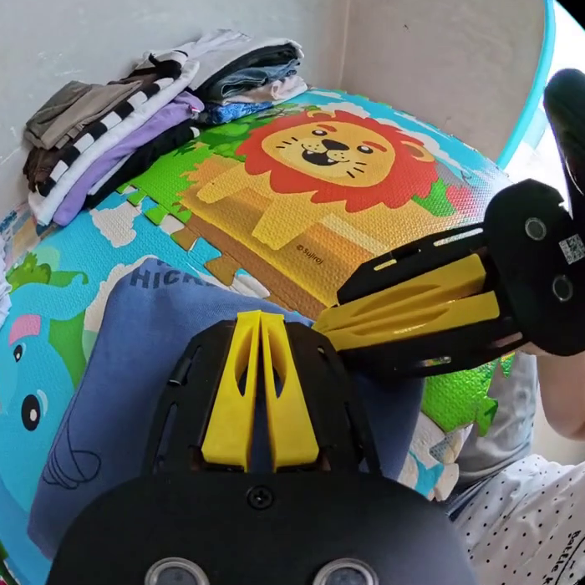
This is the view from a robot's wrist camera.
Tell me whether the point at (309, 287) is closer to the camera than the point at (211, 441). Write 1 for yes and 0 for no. 0
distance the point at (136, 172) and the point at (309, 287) approximately 40.9 centimeters
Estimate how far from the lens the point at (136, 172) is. approximately 36.2 centimeters
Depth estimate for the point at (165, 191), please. approximately 33.2 centimeters
